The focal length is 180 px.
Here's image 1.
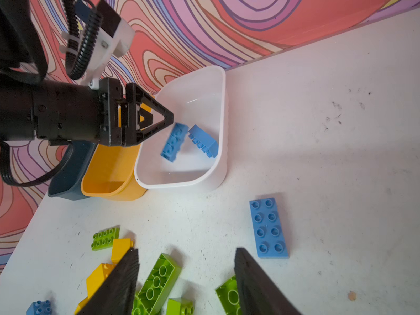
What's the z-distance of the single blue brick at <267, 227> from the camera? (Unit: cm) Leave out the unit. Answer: 23
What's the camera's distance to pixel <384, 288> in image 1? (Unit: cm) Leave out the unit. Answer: 19
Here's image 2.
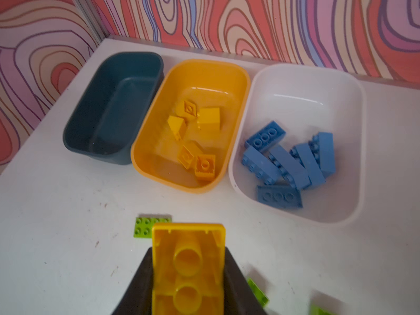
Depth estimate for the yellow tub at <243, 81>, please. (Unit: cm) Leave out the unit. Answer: 34
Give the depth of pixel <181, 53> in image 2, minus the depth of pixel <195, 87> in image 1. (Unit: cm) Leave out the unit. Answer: 7
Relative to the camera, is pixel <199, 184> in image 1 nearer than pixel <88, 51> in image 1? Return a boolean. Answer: False
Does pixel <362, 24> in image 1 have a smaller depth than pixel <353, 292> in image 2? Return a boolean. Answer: False
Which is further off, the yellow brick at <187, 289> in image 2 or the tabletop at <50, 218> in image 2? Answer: tabletop
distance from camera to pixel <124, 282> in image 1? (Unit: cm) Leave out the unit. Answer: 7
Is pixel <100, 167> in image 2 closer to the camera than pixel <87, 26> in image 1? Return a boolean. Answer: False
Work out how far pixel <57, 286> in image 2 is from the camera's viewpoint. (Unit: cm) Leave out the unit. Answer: 27
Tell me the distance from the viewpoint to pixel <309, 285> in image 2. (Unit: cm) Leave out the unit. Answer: 27
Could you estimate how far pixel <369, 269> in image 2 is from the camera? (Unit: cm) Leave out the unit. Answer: 27
